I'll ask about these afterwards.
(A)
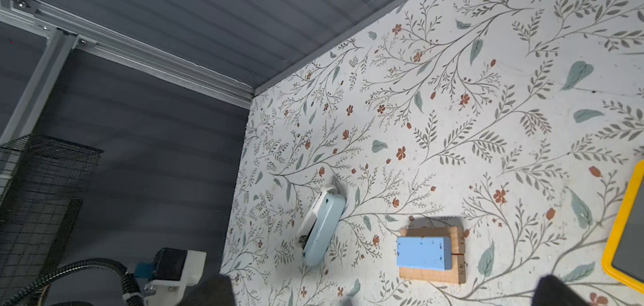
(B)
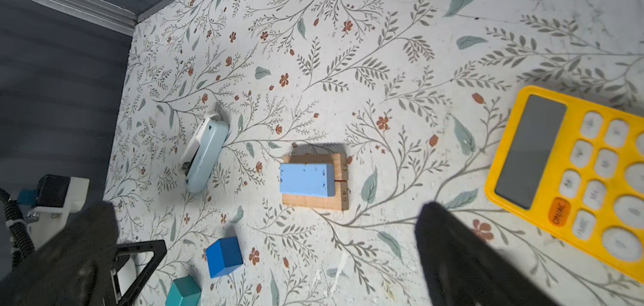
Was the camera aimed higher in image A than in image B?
Yes.

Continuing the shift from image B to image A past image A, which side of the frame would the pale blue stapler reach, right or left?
Right.

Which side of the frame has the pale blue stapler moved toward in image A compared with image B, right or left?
Right.

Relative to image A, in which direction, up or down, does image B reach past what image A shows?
Down.

